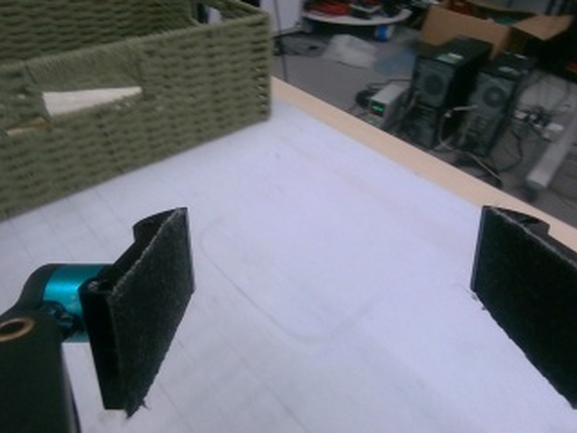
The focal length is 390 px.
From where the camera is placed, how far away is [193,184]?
0.382m

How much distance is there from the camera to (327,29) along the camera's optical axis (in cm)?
289.9

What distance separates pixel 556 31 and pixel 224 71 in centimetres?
243.2

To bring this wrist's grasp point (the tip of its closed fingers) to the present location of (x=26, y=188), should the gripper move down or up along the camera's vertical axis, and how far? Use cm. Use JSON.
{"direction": "up", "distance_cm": 3.0}

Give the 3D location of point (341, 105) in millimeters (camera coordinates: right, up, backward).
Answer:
(275, 572, -2016)

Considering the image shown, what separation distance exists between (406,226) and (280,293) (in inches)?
5.36

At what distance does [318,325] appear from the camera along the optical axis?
0.891 feet

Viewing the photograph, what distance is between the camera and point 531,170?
1622 millimetres

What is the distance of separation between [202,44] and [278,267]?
23.0 cm

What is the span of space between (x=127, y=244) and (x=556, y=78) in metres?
2.826

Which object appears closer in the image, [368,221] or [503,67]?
[368,221]

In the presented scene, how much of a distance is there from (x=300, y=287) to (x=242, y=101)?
242 millimetres

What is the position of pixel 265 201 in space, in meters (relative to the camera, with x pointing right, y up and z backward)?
(-0.021, 0.014, -0.368)

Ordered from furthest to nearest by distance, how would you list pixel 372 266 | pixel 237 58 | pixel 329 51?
pixel 329 51
pixel 237 58
pixel 372 266

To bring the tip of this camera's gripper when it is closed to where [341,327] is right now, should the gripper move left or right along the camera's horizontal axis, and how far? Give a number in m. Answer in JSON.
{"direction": "right", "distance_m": 0.027}

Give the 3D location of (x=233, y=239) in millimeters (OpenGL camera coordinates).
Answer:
(-46, -19, -331)

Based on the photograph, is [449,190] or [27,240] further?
[449,190]

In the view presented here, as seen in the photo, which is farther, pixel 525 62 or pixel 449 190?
pixel 525 62

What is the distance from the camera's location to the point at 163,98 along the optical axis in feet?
1.235

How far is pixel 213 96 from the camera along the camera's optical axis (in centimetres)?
41.3

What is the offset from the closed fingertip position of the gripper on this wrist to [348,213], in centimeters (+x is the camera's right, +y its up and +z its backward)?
(4.6, 0.9, -24.8)

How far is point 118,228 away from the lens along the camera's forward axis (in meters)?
0.333

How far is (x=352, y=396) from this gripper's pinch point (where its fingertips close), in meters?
0.164

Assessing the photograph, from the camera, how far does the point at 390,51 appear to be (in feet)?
8.620

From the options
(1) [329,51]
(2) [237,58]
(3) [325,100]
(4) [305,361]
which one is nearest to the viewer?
(4) [305,361]

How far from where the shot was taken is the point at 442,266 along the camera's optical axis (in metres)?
0.318

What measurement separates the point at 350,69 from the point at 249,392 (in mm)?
2382
